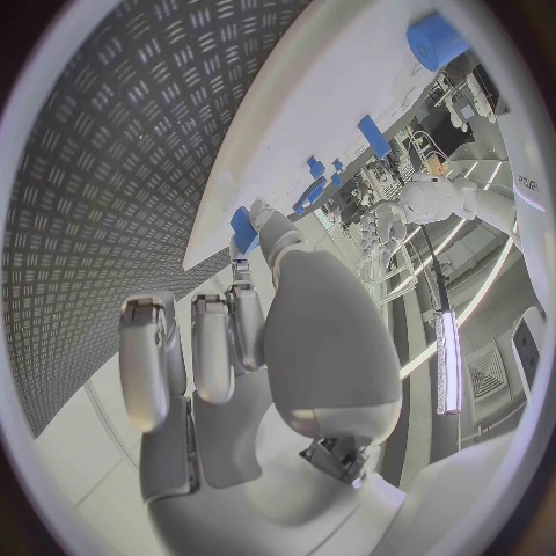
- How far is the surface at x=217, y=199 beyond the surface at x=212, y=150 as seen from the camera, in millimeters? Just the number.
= 32
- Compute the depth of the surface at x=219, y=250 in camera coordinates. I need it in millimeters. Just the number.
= 216
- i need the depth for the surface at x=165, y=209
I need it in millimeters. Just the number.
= 82
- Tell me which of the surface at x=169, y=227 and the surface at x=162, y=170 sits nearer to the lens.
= surface at x=162, y=170
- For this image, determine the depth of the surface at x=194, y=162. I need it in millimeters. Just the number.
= 73
